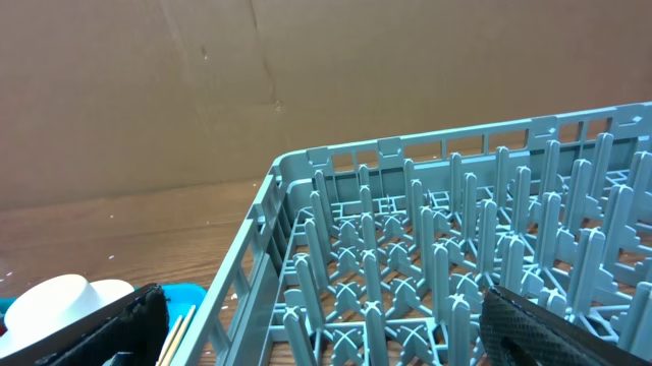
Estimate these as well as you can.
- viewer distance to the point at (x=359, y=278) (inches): 14
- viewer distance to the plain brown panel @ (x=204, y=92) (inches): 23
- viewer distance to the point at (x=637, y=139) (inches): 16
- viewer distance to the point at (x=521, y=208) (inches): 14
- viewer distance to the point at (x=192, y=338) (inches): 8
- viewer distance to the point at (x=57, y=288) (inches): 11
